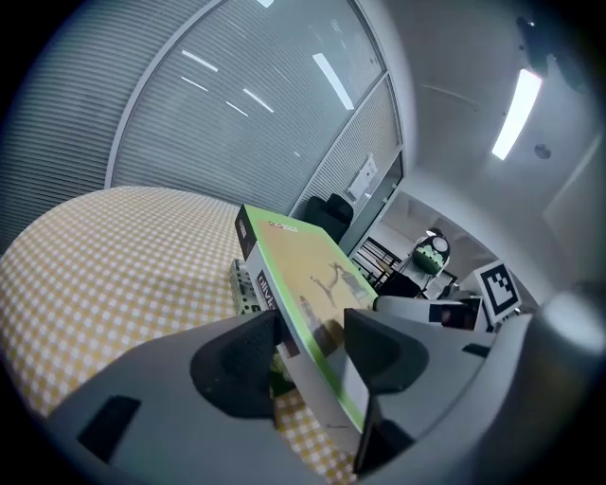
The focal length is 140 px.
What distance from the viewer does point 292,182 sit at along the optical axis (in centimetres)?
95.2

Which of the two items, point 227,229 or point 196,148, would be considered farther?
point 196,148

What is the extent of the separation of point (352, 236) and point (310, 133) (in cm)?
216.8

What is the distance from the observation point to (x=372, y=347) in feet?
0.207

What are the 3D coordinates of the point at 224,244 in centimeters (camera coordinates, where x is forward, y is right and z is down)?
(36.7, -22.2, 1.1)

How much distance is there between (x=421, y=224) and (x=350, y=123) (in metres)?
2.863

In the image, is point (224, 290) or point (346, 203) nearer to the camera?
point (224, 290)

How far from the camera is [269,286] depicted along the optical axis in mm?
102

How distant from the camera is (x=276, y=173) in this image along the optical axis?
0.836 m

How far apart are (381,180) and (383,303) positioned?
81.89 inches

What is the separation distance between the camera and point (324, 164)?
1.017 m

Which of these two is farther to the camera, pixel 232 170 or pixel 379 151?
pixel 379 151

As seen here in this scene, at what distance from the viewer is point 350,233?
266.2 cm

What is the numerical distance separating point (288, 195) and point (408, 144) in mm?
2131

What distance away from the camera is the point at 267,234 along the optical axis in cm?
12.5

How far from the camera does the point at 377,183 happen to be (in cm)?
173.9

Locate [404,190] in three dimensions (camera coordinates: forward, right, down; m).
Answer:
(2.363, 1.937, -0.976)

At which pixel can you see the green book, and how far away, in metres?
(304,274), 0.118 metres
